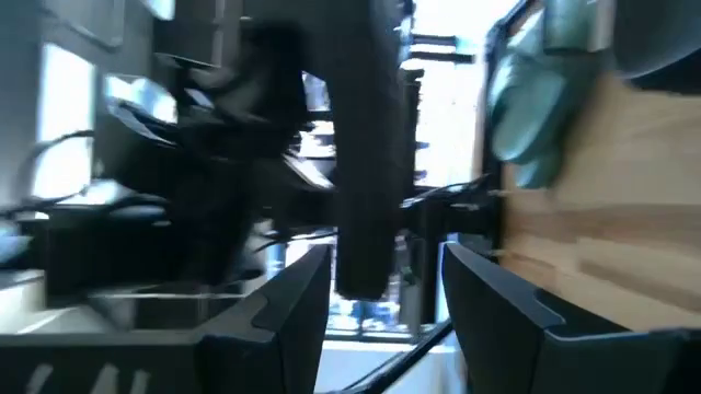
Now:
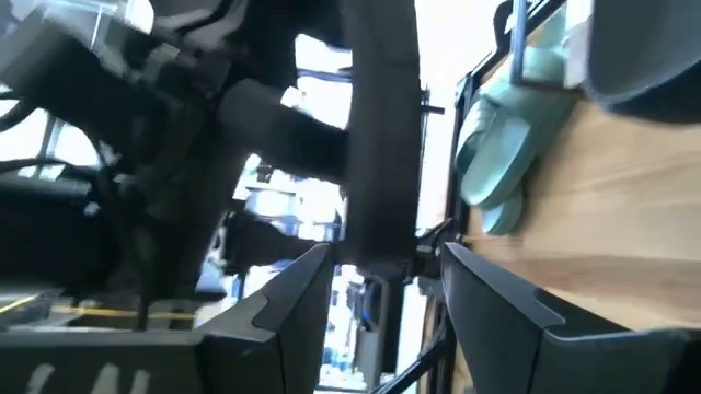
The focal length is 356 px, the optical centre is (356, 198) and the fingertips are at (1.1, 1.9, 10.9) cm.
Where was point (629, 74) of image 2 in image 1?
[646, 51]
